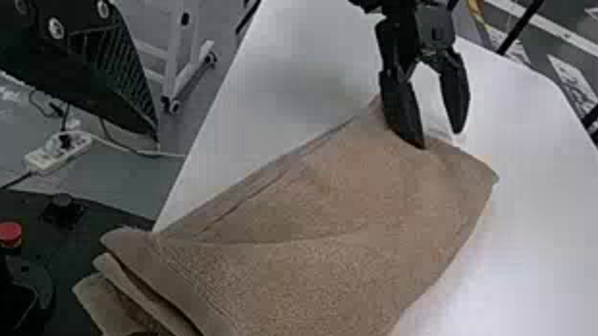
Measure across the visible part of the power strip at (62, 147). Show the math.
Actual span ≈ 18.8 cm
Endpoints: (29, 170), (83, 134)
Span in the image = √((83 − 29)² + (170 − 134)²) = 65 px
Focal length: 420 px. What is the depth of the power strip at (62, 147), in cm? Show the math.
Distance = focal length × actual span ÷ span in the image = 420 × 18.8 ÷ 65 = 121.5 cm
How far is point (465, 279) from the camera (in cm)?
38.4
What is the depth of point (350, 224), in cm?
35.2
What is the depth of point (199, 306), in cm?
22.6
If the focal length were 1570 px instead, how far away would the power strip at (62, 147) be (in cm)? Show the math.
Distance = focal length × actual span ÷ span in the image = 1570 × 18.8 ÷ 65 = 454.1 cm
